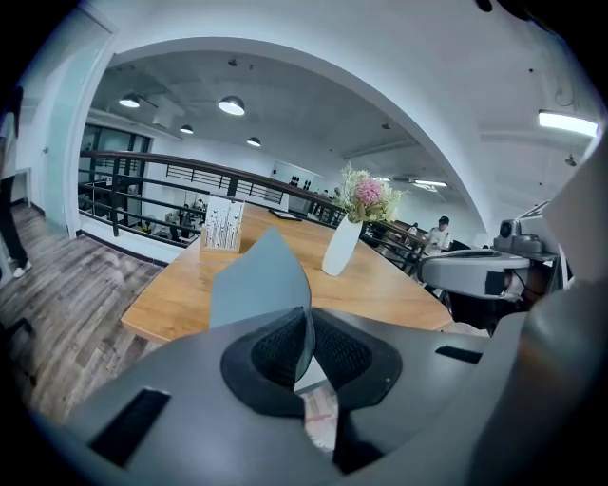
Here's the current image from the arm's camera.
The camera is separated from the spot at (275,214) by 94.0 cm.
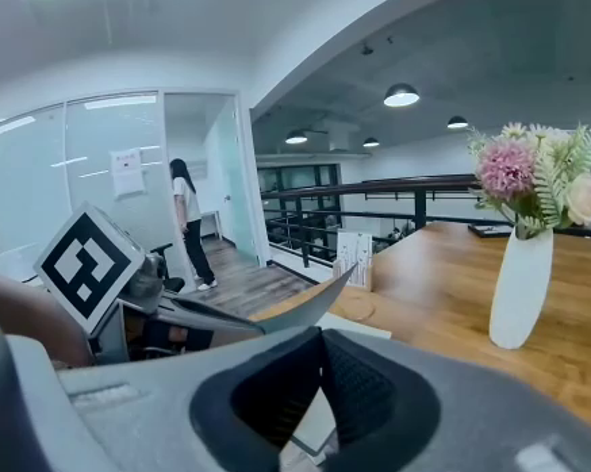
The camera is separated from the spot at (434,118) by 412.6 cm.
